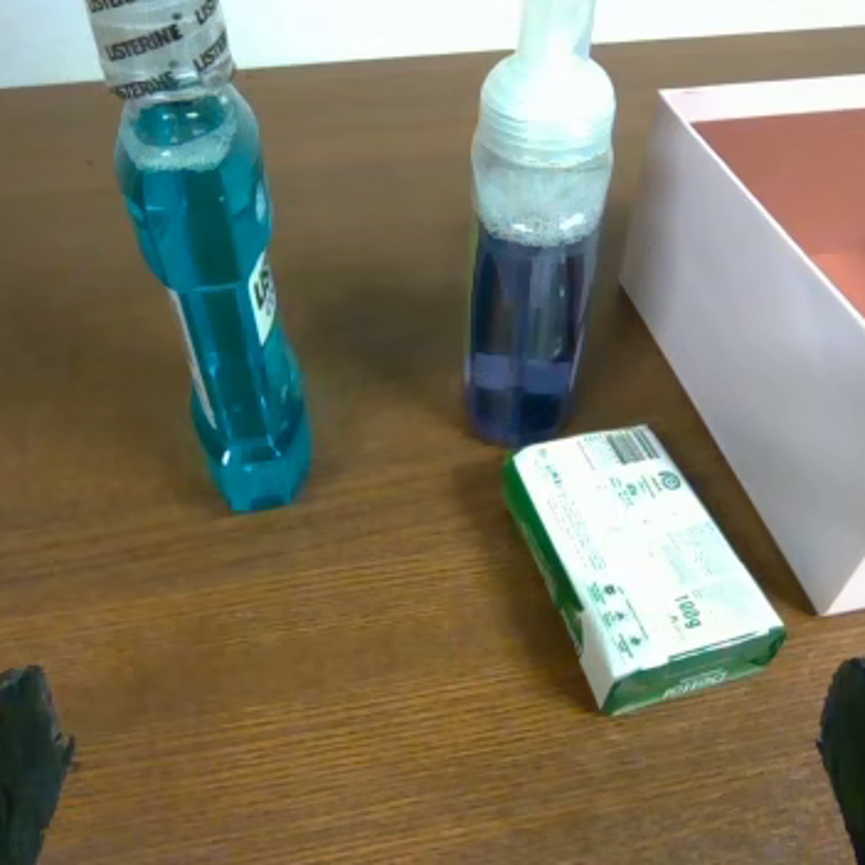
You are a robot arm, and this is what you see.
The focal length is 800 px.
Splitting the photo down the middle, which half would be wrong to throw away if the blue mouthwash bottle at pixel (188, 149) is needed, right or left?
Answer:
left
If the camera pans right, will the soap box at pixel (676, 627) drift toward the middle of the frame?
Answer:
yes
Which way should the soap box at pixel (676, 627) slide to reach the nearer side edge of the photo, right or left?
Answer:
right
Packing a shelf left to right in the order shown in the photo, does the plastic bottle at pixel (543, 129) go in before or after the blue mouthwash bottle at pixel (188, 149)?
Answer:
after
